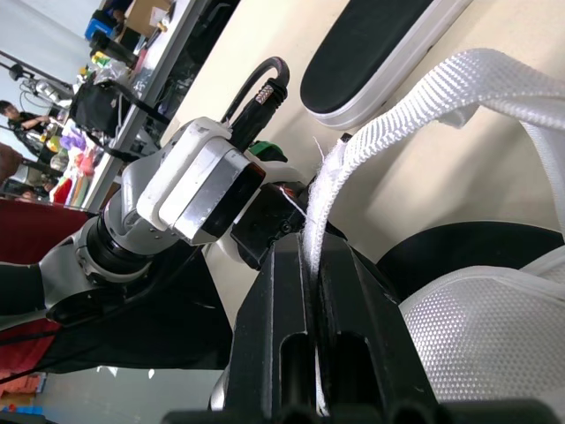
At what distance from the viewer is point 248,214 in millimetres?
175

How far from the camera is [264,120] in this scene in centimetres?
15.2

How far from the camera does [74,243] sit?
0.957 feet

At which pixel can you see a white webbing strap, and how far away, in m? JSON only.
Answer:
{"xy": [416, 107], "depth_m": 0.074}

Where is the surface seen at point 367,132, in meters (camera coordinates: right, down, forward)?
(0.019, -0.019, 0.079)

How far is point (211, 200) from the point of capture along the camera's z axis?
135 millimetres

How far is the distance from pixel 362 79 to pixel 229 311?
0.676 ft

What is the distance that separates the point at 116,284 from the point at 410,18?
305 mm

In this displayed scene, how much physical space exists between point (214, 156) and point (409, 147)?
0.133 meters

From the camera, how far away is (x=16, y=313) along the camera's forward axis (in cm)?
27.4

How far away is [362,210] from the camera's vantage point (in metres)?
0.226

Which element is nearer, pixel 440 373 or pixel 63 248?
pixel 440 373

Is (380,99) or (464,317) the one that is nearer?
(464,317)

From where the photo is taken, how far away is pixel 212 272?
329mm

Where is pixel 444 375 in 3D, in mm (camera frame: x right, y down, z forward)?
(49, 49, 105)

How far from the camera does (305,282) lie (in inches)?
2.83

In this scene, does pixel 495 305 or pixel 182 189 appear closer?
pixel 495 305

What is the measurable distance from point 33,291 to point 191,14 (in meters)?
1.179
